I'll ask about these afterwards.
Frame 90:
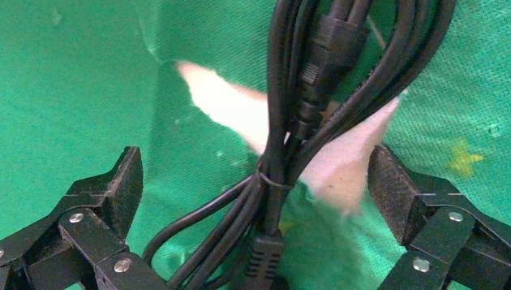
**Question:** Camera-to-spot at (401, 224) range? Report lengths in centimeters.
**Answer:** Approx. 13.3cm

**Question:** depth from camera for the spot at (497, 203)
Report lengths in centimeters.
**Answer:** Approx. 14.8cm

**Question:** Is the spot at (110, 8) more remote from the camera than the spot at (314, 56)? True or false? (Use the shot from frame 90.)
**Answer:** True

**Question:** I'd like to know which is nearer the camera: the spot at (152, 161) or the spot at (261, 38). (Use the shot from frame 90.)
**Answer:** The spot at (261, 38)

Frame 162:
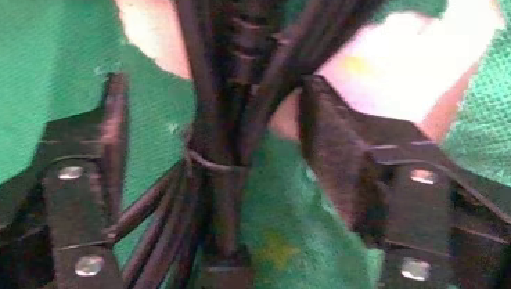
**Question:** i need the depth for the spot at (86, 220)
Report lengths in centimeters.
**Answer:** Approx. 10.5cm

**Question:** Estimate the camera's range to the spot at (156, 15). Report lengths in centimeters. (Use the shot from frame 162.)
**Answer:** Approx. 17.2cm

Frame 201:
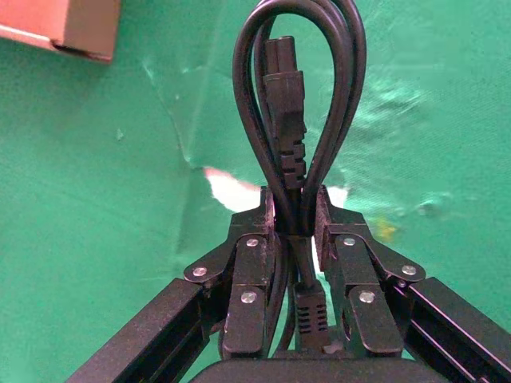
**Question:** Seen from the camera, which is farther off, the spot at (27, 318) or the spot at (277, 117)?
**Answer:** The spot at (27, 318)

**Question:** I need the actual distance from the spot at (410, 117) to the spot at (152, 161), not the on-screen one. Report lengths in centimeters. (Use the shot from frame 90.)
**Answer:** Approx. 14.0cm

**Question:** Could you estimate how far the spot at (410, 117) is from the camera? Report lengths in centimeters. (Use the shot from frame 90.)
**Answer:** Approx. 15.1cm

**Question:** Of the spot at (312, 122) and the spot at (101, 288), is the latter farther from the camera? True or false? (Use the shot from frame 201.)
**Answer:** True

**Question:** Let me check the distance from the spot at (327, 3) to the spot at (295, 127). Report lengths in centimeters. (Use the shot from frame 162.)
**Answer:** Approx. 4.3cm

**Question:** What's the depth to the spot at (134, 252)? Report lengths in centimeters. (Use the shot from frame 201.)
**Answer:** Approx. 29.9cm

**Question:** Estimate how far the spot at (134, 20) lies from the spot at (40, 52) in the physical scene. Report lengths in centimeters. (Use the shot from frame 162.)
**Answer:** Approx. 3.8cm

